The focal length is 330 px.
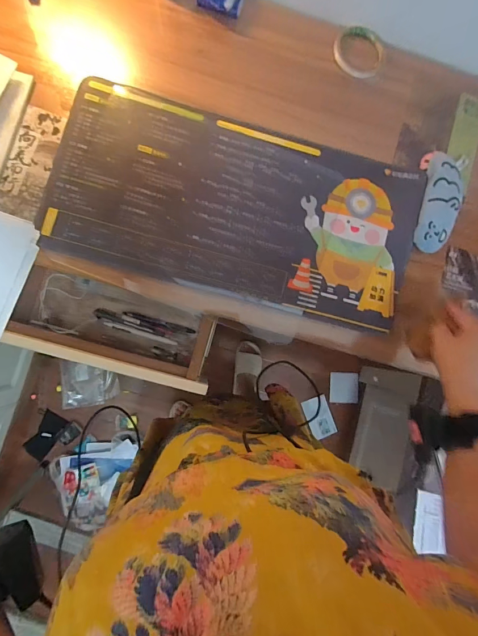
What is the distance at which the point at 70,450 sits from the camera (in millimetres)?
1171

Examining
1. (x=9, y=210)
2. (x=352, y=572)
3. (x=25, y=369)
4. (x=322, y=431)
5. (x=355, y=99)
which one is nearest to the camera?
(x=352, y=572)

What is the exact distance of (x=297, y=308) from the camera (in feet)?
1.752

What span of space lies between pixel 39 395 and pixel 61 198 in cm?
97.0

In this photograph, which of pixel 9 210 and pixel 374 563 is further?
pixel 9 210

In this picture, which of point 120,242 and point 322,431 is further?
point 322,431

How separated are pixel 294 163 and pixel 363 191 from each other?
0.415 ft

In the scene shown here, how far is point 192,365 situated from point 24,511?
90.2cm

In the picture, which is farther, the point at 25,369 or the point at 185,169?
the point at 25,369

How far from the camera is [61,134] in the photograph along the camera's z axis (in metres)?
0.512

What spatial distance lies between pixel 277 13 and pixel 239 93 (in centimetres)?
16.6

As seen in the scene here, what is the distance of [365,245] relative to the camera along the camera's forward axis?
0.546 metres

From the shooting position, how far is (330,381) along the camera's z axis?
1317 millimetres

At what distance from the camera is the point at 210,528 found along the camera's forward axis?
245 mm

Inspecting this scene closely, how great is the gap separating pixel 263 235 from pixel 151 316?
0.263m

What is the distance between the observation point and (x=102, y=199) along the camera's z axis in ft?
1.661

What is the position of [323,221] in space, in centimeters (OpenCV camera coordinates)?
(14.0, -16.0, 54.2)

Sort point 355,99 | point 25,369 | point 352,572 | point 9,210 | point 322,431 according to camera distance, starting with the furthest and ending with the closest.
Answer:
point 322,431 → point 25,369 → point 355,99 → point 9,210 → point 352,572

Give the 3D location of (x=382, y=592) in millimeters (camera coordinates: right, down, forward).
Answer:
(81, 156, 185)

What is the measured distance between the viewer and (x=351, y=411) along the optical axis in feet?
4.309

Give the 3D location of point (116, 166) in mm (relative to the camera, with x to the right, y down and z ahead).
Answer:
(-192, -238, 512)

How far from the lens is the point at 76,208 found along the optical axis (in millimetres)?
503

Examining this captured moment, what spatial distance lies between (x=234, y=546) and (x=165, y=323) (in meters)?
0.450
